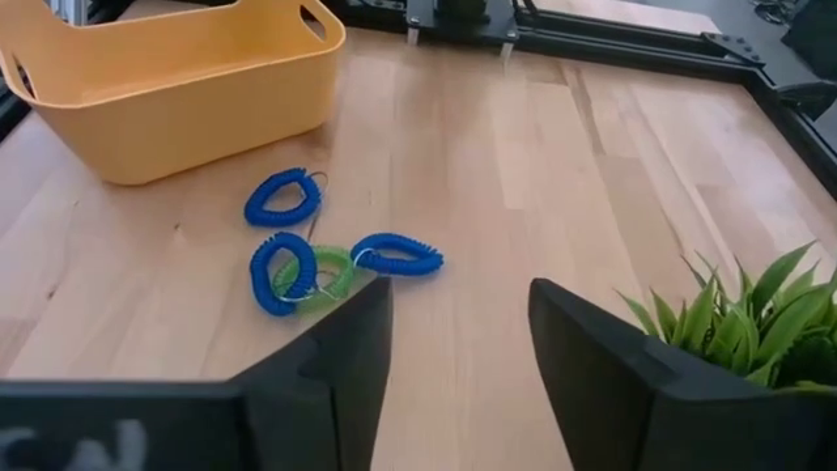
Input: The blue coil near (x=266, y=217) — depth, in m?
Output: 0.290 m.
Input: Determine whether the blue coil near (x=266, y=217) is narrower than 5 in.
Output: Yes.
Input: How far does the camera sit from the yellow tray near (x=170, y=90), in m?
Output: 0.252 m.
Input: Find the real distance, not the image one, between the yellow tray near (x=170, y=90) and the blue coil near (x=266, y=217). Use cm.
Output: 9.4 cm.
